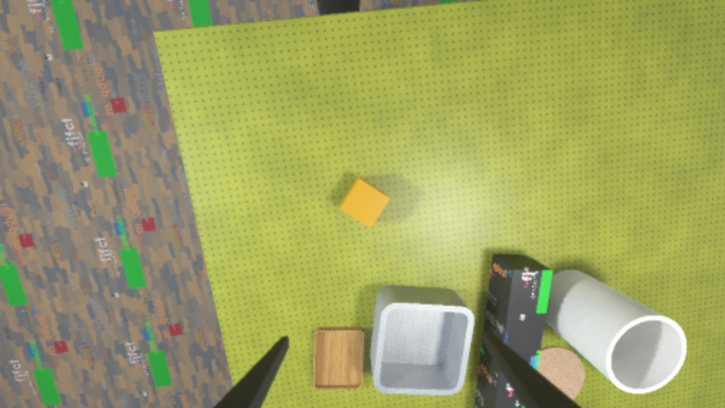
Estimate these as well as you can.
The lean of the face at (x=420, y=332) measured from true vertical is 90 deg.
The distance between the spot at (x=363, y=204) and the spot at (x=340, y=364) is 9in.
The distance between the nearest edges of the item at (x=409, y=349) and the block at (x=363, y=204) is 4in.
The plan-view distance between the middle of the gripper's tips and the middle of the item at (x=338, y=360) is 9in.
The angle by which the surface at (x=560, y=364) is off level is 0 deg.
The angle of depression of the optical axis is 80 deg.
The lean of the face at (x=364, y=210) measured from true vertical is 90 deg.
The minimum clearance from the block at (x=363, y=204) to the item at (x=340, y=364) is 6in.
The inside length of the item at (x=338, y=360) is 3in.
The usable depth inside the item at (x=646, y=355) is 5in.
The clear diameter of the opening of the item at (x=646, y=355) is 3in.
